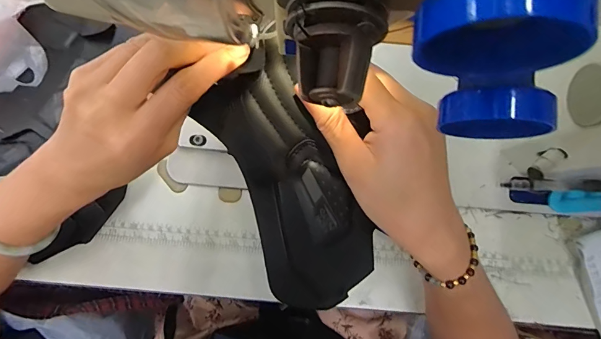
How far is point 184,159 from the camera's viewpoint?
41.5 centimetres

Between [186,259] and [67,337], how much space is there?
0.271 m

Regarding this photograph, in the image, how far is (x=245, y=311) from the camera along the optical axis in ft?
1.814

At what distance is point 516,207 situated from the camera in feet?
1.367

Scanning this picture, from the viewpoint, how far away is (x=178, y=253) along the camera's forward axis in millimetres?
398

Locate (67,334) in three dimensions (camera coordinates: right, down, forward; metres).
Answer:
(-0.322, 0.227, 0.520)

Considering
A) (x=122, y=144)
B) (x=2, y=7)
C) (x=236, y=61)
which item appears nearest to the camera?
(x=122, y=144)

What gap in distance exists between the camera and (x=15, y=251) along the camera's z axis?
0.275 m

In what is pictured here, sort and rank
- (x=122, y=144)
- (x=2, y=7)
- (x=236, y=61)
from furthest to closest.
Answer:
(x=2, y=7) → (x=236, y=61) → (x=122, y=144)

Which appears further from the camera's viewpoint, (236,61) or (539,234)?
(539,234)

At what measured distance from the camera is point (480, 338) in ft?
0.976

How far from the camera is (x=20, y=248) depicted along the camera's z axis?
276 mm

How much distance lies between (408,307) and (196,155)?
10.88 inches

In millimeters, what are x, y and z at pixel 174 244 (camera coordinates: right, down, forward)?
(-134, 79, 399)

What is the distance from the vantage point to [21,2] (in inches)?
15.77

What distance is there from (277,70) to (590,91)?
23.1cm

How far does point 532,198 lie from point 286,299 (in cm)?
31.6

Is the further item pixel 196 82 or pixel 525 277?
pixel 525 277

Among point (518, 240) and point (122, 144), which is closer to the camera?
point (122, 144)

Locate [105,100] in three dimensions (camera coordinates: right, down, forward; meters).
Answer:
(-0.098, -0.035, 0.189)

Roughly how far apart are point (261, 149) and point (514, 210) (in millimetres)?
321

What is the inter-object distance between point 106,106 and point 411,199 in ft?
0.542

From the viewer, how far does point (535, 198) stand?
41.4 centimetres
